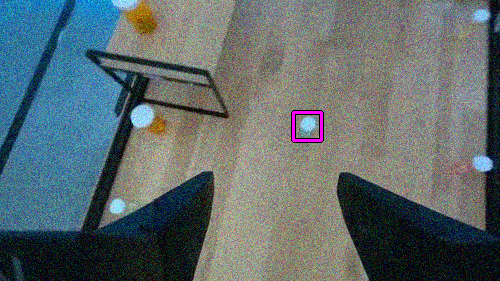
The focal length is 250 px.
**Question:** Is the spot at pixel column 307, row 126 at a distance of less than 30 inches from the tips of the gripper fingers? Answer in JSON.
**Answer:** {"answer": true}

